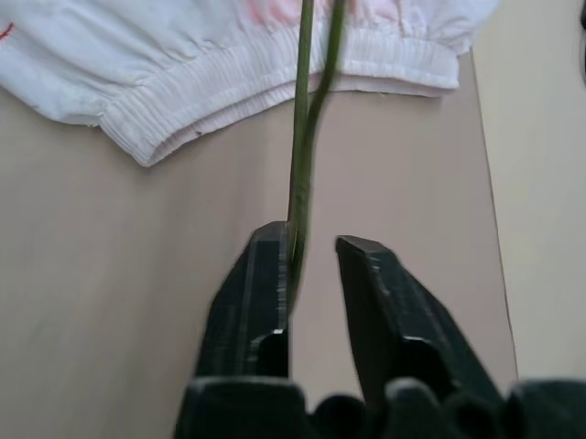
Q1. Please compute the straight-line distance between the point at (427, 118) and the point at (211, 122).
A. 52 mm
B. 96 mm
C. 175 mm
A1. C

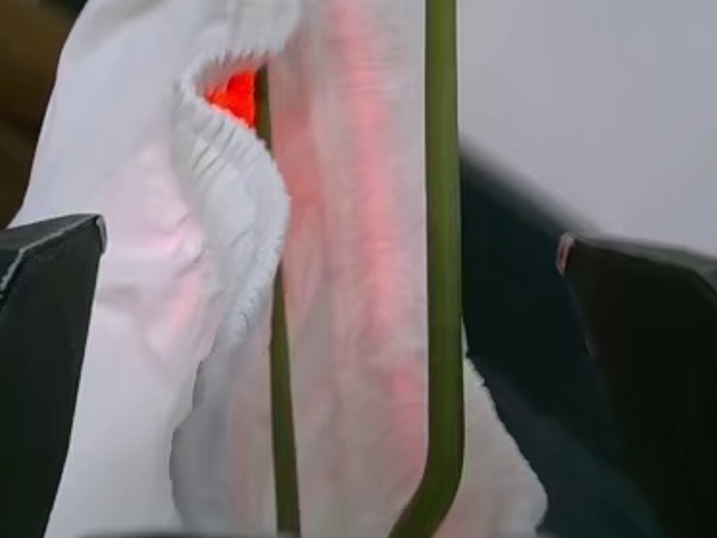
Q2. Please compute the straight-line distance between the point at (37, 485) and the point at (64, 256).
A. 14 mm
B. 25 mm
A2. B

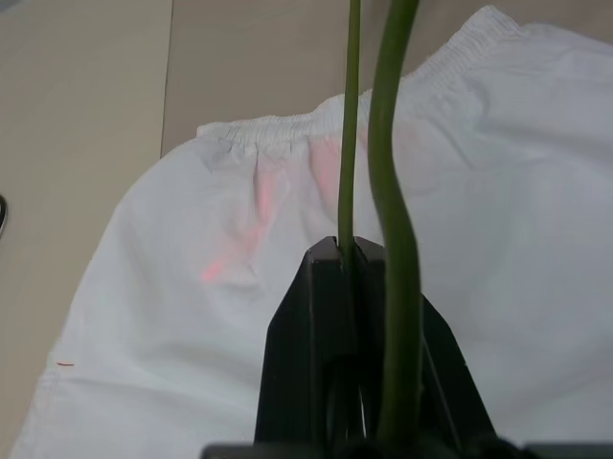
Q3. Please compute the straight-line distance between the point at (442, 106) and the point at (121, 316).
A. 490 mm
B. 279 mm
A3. B

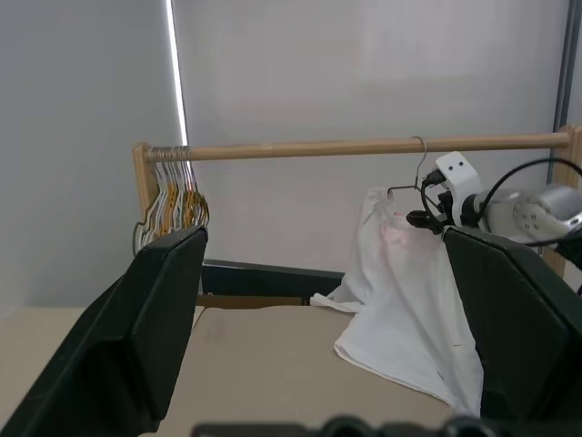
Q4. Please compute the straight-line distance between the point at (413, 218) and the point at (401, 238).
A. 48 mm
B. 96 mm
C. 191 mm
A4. B

